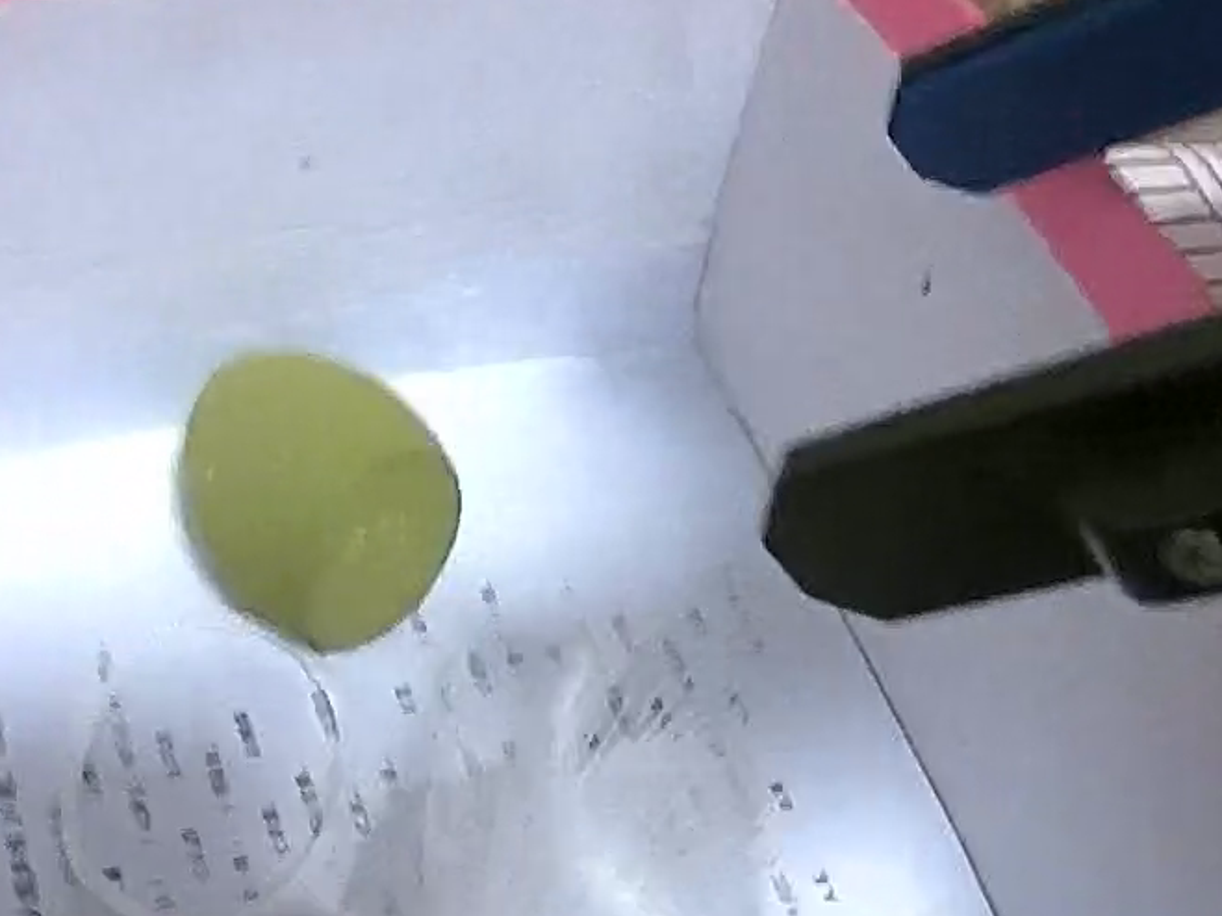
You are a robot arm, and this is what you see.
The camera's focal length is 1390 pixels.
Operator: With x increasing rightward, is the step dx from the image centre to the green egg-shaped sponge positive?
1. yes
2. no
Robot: 2
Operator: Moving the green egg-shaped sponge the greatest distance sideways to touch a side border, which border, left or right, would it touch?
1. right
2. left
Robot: 1
